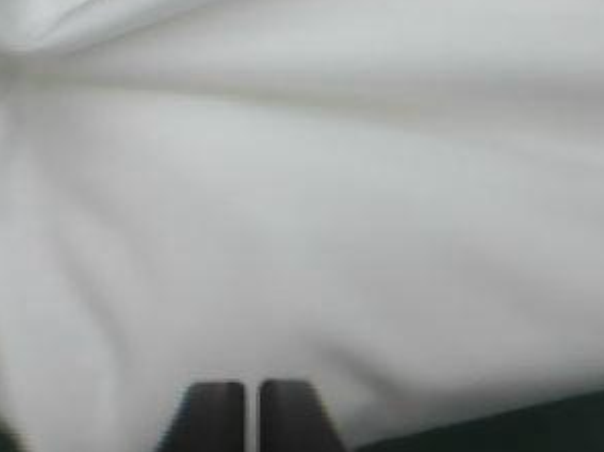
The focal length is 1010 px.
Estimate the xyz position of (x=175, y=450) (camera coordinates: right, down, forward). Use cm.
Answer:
(-1.2, 2.2, 9.7)

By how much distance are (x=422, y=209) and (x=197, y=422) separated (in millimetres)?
146

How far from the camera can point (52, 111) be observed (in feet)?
0.863

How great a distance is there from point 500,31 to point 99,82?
10.1cm

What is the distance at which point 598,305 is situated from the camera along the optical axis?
236 millimetres

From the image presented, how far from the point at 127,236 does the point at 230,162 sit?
34 mm

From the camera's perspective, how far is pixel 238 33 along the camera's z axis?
248 mm

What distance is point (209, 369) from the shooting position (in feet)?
0.829

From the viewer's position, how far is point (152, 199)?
255 millimetres

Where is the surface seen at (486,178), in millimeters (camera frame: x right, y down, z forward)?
(43, -11, 241)

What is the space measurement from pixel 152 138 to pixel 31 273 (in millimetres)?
51

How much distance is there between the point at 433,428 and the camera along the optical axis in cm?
25.3

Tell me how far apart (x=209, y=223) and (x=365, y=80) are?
5.2 cm

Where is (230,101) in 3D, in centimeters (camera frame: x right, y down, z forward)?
(-1.8, -3.2, 25.3)

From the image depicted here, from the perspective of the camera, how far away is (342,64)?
0.798ft

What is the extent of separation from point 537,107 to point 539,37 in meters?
0.016

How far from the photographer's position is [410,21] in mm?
239

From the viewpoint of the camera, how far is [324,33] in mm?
244
